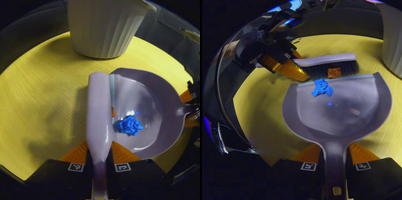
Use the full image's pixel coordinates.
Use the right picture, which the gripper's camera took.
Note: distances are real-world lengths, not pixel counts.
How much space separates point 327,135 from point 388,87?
0.147 meters

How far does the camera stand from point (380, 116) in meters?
0.094

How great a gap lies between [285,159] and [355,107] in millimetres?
147

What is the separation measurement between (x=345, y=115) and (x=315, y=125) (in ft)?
0.201

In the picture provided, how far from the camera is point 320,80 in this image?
0.624 feet

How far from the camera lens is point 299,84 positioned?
224mm

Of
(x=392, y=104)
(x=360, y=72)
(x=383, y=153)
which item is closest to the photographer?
(x=383, y=153)

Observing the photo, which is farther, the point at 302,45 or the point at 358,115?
the point at 302,45

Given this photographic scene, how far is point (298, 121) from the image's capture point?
0.176 meters

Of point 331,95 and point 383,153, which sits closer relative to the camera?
point 383,153

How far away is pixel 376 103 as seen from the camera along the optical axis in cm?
11.9

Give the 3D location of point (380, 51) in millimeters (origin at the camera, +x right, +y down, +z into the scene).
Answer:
(254, -212, 179)

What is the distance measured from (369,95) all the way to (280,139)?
0.226 meters

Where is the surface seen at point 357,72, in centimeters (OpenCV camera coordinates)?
(12.0, -7.5, 16.2)

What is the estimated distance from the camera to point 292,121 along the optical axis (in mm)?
166

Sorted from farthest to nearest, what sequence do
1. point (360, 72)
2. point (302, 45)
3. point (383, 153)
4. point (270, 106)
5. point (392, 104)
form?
point (302, 45)
point (270, 106)
point (360, 72)
point (392, 104)
point (383, 153)

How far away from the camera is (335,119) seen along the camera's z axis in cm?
14.9

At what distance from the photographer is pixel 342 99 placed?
15.8cm

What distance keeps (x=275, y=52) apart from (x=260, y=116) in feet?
0.728

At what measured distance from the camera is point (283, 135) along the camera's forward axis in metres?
0.194

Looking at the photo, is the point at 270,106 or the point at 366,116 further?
the point at 270,106

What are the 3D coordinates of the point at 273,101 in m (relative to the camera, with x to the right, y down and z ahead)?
(-0.093, 0.004, 0.273)

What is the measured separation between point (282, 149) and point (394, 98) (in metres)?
0.282
